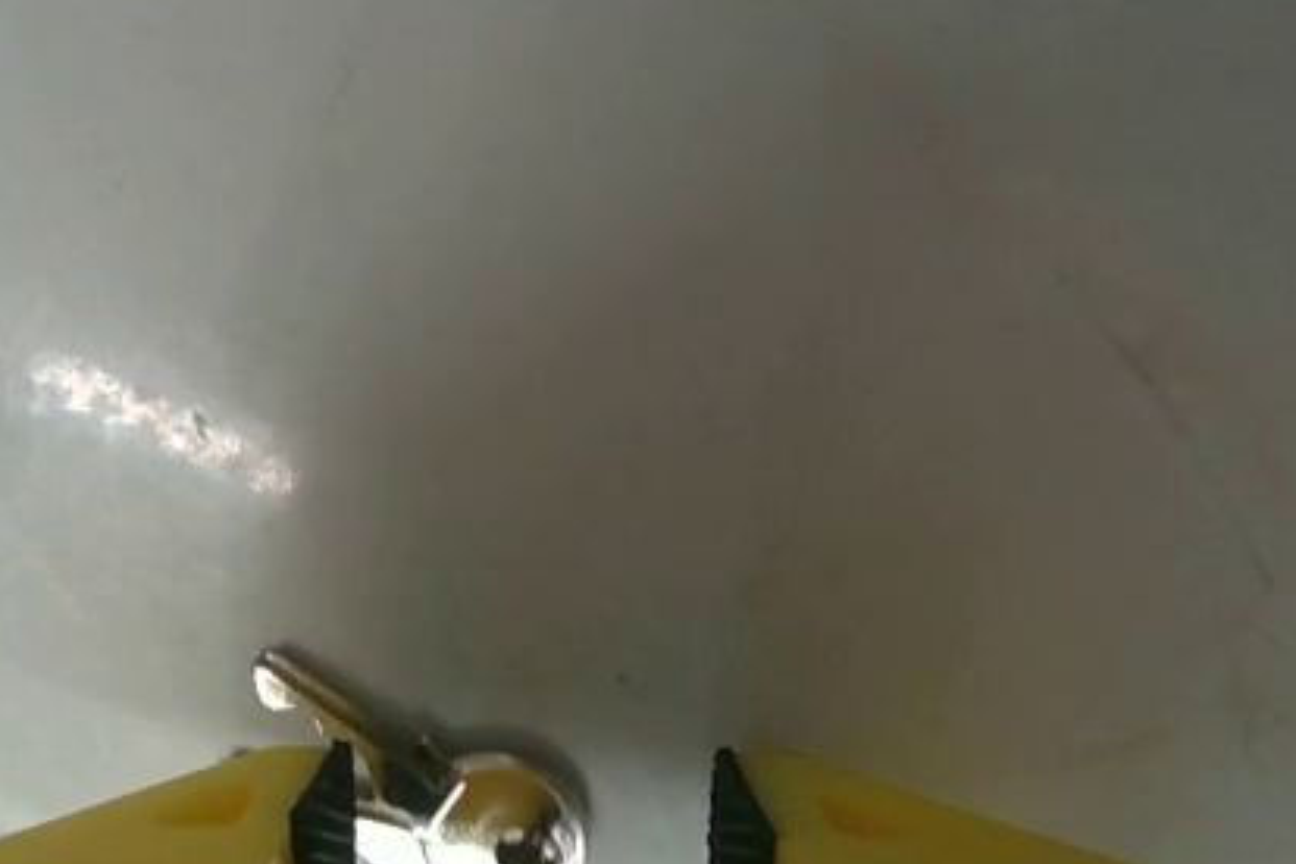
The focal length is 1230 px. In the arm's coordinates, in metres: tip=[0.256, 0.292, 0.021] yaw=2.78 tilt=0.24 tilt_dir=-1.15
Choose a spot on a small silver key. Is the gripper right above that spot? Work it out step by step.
Small silver key: at (430, 809)
Going straight down, the gripper lands at: (543, 776)
Offset right in the picture ≈ -0.009 m
Offset up in the picture ≈ -0.004 m
Picture right, in the arm's axes = (cos(yaw), sin(yaw)) = (cos(2.78), sin(2.78)) = (-0.935, 0.354)
Picture up, in the arm's axes = (-sin(yaw), cos(yaw)) = (-0.354, -0.935)
Move = offset right × picture right + offset up × picture up = -0.009 × (-0.935, 0.354) + (-0.004) × (-0.354, -0.935) = (0.010, 0.001) m
Goal = tip + move = (0.256, 0.292) + (0.010, 0.001) = (0.266, 0.293) m
Length of the move = √(0.010² + 0.001²) = 0.010 m
Lined up (within 0.02 m)? 0.010 < 0.02, so yes
